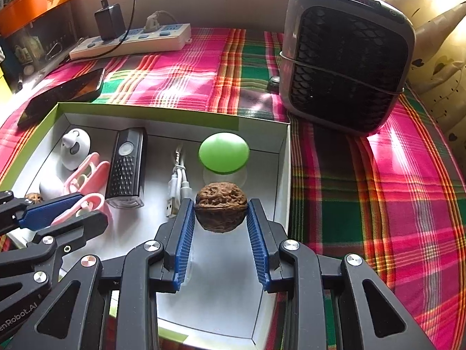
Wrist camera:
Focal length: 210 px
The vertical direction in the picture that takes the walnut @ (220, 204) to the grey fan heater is up.
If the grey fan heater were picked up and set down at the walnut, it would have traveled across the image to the left.
